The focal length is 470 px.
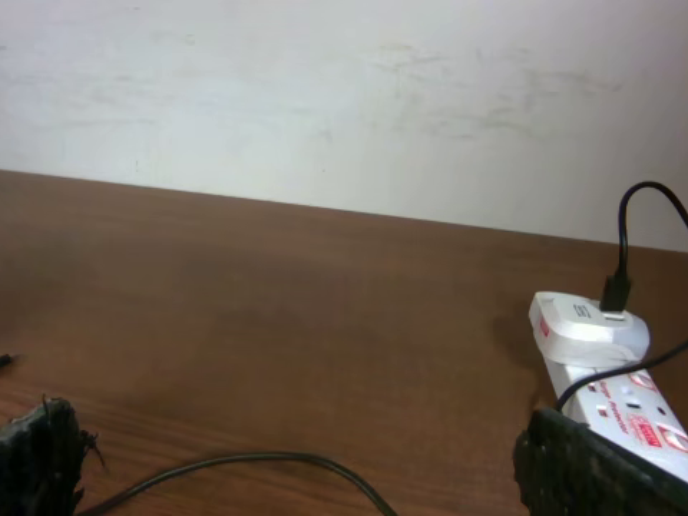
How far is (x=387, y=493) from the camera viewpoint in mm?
275

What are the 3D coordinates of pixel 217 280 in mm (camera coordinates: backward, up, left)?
(-459, -22, 128)

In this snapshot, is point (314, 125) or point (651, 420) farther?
point (314, 125)

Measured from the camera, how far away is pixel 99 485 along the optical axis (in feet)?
0.840

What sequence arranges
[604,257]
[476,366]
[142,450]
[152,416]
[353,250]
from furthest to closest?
[604,257] → [353,250] → [476,366] → [152,416] → [142,450]

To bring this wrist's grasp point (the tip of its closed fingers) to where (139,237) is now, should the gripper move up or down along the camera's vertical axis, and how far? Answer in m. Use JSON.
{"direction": "up", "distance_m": 0.059}

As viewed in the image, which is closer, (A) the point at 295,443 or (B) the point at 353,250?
(A) the point at 295,443

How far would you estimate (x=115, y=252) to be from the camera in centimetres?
48.4

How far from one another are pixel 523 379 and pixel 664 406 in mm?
89

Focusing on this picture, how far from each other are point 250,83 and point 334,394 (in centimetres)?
41.2

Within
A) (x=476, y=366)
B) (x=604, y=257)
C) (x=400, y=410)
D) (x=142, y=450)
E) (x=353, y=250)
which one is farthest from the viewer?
(x=604, y=257)

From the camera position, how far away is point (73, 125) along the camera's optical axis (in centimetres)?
62.1

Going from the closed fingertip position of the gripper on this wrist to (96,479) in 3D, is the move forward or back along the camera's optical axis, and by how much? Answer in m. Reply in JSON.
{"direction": "forward", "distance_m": 0.164}

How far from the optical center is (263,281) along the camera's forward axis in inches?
18.28

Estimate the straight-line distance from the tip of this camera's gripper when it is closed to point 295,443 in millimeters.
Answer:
223

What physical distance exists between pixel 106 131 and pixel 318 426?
1.730 feet

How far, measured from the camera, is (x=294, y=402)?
1.082 ft

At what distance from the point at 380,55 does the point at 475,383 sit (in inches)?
15.12

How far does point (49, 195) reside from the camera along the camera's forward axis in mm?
598

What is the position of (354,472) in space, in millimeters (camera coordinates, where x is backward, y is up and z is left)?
(-285, -131, -6)

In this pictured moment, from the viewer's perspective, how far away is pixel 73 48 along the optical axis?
0.574m

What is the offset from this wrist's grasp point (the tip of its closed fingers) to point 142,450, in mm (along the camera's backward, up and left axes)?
(-185, -86, 117)

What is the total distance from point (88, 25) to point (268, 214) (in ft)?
1.085

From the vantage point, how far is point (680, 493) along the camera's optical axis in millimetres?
64

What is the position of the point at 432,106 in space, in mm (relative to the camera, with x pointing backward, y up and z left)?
(-569, 182, -105)

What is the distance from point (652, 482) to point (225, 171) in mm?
619

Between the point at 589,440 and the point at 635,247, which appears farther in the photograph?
the point at 635,247
